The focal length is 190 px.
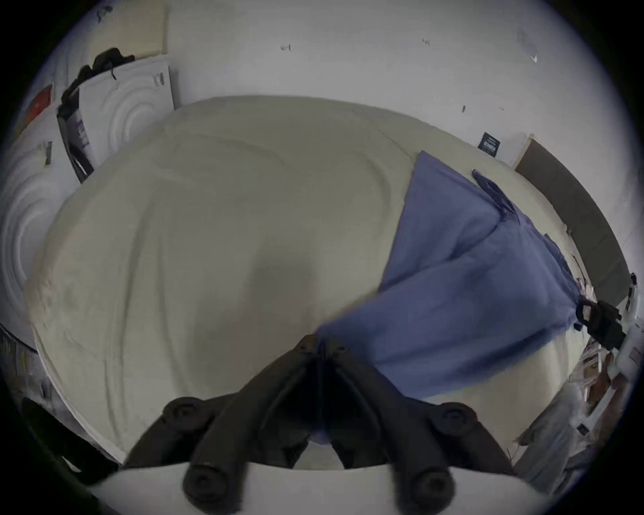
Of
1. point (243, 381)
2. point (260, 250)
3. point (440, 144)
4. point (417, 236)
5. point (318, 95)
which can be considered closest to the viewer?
point (243, 381)

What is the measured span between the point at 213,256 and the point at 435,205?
0.261 m

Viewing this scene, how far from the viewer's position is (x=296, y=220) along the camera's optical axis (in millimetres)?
169

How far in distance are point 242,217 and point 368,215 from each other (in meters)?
0.123

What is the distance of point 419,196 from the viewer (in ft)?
0.731

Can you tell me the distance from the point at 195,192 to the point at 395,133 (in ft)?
1.529

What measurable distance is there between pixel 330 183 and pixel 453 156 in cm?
45.6

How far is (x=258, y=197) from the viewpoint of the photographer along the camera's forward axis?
0.180 meters

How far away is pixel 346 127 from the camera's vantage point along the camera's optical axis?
343 millimetres

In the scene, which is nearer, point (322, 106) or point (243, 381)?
point (243, 381)

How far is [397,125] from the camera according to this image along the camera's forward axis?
473mm

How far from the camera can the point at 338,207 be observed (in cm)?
18.5

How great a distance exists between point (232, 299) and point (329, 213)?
0.115 meters

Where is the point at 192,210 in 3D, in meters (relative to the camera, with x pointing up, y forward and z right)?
(0.049, 0.161, -0.134)

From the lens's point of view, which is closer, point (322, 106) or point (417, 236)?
point (417, 236)

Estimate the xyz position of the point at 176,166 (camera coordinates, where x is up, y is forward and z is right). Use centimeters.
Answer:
(13.3, 20.0, -21.1)

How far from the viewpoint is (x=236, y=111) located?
0.370 meters

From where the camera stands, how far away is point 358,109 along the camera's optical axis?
1.832 feet

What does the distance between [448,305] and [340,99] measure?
1.010m

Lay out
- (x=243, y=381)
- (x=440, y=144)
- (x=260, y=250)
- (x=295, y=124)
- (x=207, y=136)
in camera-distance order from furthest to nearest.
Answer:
(x=440, y=144) > (x=295, y=124) > (x=207, y=136) > (x=260, y=250) > (x=243, y=381)

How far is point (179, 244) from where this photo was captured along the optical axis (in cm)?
13.9

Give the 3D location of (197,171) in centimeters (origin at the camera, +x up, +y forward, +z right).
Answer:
(11.2, 19.5, -16.2)

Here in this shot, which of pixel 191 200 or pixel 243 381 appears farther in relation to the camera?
pixel 191 200
